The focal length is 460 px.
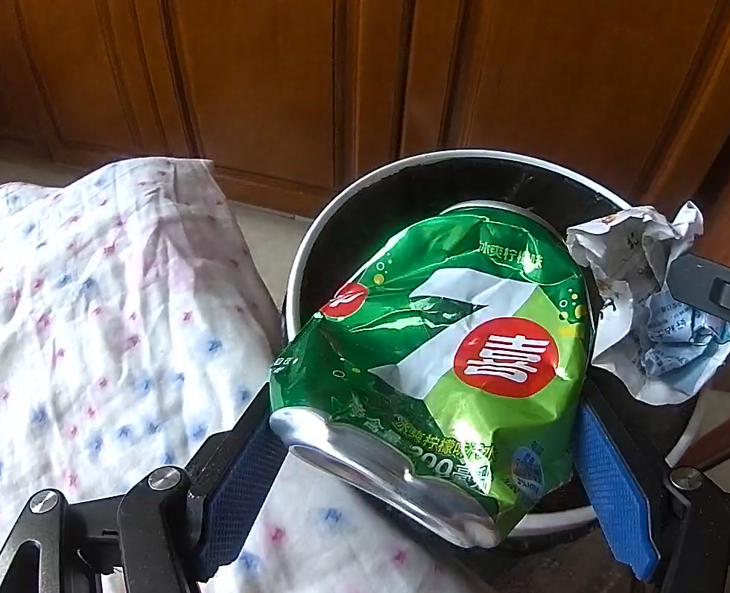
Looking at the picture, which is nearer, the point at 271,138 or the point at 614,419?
the point at 614,419

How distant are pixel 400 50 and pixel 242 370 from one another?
48.9 cm

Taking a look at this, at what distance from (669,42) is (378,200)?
1.485ft

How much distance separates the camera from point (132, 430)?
17.7cm

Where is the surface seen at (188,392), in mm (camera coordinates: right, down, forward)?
(-78, 42, 188)

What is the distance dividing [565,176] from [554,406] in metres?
0.190

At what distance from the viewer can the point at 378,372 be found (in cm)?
10.7

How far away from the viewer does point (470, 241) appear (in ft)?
0.389

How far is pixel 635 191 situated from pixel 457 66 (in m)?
0.320

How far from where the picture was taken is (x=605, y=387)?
0.320 feet

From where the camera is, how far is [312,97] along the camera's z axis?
627 mm

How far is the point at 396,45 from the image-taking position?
20.53 inches

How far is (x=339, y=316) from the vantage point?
119 mm

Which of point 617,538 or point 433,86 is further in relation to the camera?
point 433,86

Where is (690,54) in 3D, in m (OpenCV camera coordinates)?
(0.383, -0.290, 0.391)

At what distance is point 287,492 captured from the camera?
0.163 m

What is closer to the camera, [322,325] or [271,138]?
[322,325]
